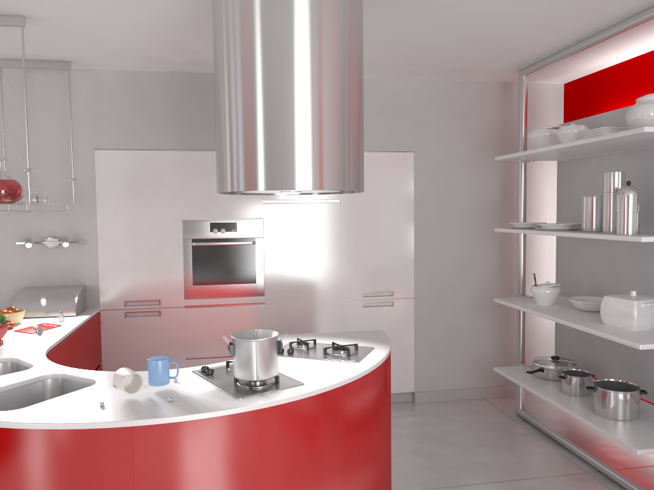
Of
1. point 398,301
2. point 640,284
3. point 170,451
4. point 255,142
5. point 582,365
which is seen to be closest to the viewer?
point 170,451

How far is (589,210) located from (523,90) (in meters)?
1.30

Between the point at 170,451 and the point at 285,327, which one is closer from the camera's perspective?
the point at 170,451

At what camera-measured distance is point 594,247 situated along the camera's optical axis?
3.88 m

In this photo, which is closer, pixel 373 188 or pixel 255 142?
pixel 255 142

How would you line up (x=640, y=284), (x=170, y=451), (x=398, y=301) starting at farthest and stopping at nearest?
(x=398, y=301), (x=640, y=284), (x=170, y=451)

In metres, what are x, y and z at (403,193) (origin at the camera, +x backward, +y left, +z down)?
(-4.50, -0.61, -0.41)

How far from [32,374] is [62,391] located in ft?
0.47

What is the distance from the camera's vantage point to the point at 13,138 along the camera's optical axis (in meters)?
3.97

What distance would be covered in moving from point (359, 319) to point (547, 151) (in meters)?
1.90

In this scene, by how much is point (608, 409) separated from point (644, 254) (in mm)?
977

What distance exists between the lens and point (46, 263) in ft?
13.3

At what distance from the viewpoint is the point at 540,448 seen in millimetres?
3714

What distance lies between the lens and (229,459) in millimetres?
1993

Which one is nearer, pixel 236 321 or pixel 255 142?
pixel 255 142

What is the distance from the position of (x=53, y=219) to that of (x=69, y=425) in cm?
256

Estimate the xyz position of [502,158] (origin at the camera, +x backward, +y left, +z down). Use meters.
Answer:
(-3.94, -1.22, -0.60)

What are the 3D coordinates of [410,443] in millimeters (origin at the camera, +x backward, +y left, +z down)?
(-3807, -560, 1337)

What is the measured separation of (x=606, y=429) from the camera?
2962 millimetres

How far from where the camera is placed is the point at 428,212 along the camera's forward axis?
4.54 m

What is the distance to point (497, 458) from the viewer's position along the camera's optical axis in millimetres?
3570

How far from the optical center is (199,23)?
3.10 metres

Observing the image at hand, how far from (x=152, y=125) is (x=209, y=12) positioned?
142 centimetres
